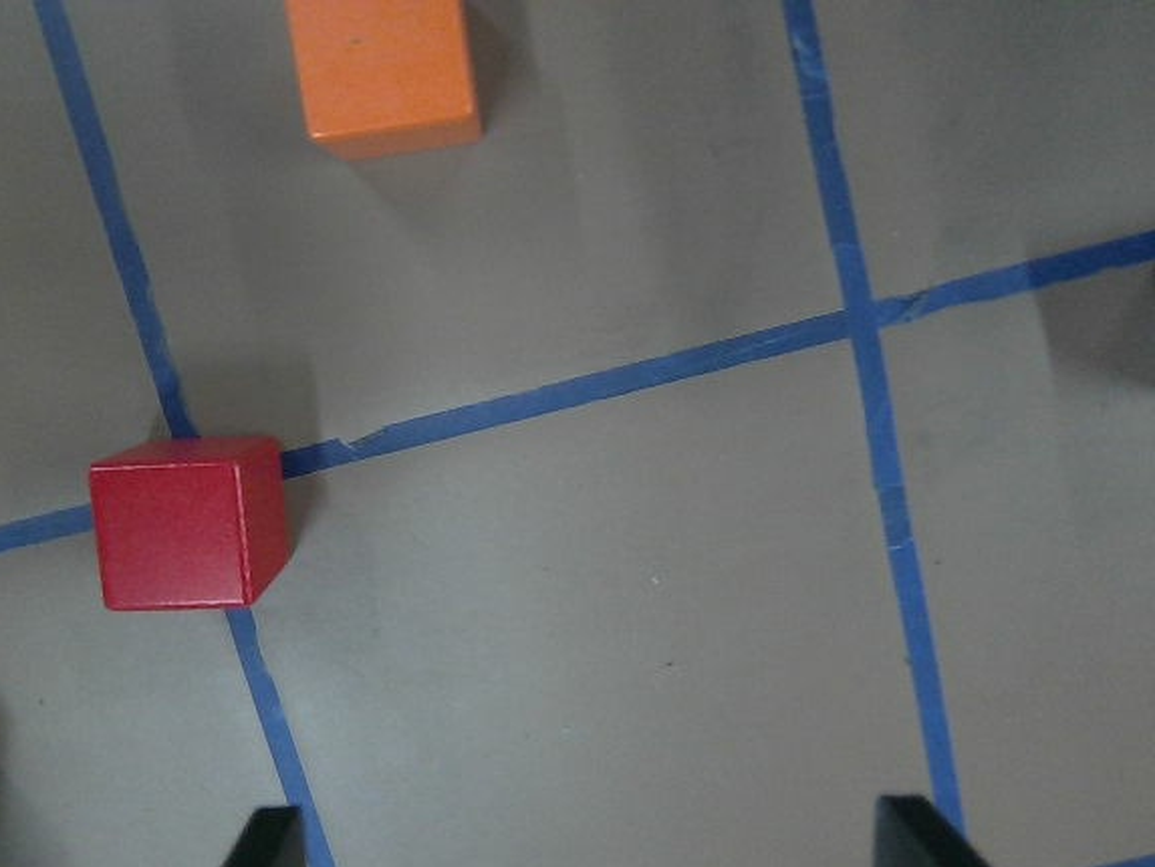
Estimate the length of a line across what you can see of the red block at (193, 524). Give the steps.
Actual span ≈ 6.3 cm
Edge pixels: (97, 536), (285, 514)
Apparent span = √((285 − 97)² + (536 − 514)²) = 189 px
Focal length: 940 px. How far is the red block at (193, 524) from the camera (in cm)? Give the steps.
Distance = focal length × actual span ÷ apparent span = 940 × 6.3 ÷ 189 = 31.3 cm
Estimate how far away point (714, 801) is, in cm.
36.8
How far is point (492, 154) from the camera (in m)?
0.320
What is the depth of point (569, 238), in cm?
32.5
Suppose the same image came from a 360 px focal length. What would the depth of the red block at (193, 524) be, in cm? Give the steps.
Distance = focal length × actual span ÷ apparent span = 360 × 6.3 ÷ 189 = 12.0 cm
